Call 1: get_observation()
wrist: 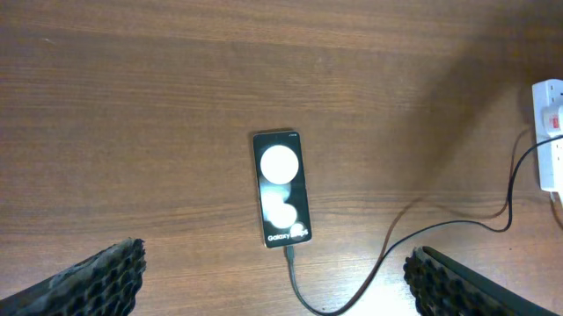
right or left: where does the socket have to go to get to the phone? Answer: left
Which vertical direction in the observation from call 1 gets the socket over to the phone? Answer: down
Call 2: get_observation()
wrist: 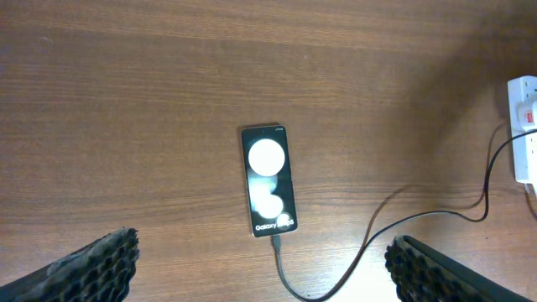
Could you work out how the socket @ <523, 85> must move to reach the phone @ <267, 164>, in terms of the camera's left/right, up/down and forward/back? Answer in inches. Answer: 19.6 inches left; 5.9 inches down; 4.1 inches back
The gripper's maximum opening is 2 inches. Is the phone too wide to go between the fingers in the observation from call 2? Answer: yes
